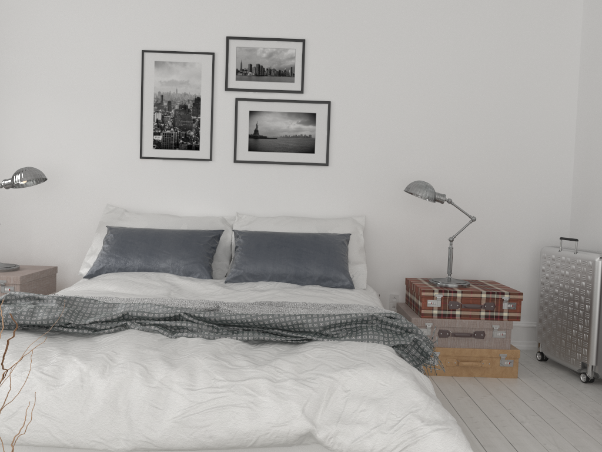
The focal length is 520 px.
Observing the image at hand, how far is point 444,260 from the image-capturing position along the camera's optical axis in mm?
4015

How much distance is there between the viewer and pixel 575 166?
396 centimetres

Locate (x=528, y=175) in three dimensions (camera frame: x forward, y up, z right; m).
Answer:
(3.99, 0.39, 1.74)

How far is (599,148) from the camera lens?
364 cm

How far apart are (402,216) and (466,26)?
1.51 meters

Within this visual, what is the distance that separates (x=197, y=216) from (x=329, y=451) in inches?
100

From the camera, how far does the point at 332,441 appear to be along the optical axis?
64.9 inches

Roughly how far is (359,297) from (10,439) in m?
1.96

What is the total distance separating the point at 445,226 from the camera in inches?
158

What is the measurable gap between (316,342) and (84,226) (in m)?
2.61

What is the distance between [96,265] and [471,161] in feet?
9.13

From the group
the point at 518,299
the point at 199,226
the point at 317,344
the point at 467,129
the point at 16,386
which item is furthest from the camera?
the point at 467,129

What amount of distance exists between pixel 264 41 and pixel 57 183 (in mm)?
1907

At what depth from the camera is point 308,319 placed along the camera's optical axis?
2111mm

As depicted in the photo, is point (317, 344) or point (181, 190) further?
point (181, 190)

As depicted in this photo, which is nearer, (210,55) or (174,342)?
(174,342)

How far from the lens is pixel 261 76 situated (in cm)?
393

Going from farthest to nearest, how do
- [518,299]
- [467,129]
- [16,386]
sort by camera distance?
[467,129]
[518,299]
[16,386]

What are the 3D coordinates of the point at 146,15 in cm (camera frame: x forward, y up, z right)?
(391, 158, -116)

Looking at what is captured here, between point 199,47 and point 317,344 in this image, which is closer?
point 317,344

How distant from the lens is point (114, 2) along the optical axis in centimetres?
390

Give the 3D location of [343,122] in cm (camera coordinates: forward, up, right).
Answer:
(396, 78, 32)

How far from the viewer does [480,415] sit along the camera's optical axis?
2731 millimetres
